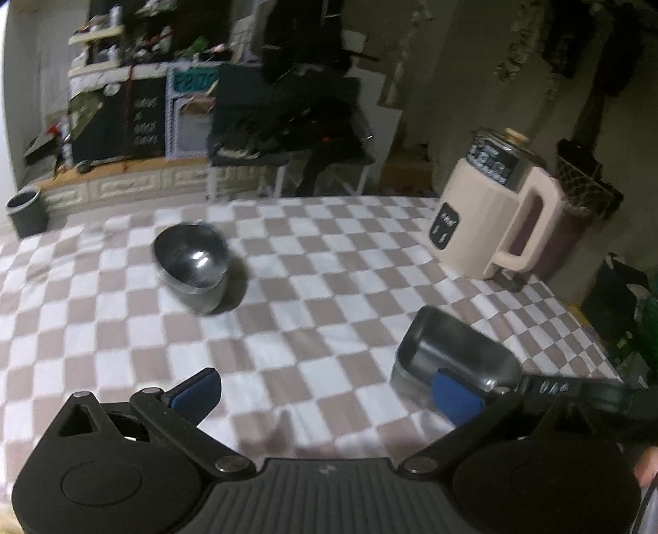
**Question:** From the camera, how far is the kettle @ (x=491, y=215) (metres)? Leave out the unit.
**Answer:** 0.383

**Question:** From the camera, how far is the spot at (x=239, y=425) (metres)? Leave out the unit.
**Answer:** 0.217

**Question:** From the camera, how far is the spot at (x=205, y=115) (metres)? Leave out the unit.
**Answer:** 1.528

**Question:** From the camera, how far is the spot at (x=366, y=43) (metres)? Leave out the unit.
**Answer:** 1.635

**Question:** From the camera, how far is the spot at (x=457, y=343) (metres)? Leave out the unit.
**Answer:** 0.305

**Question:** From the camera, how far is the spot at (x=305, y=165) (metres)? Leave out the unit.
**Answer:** 1.626

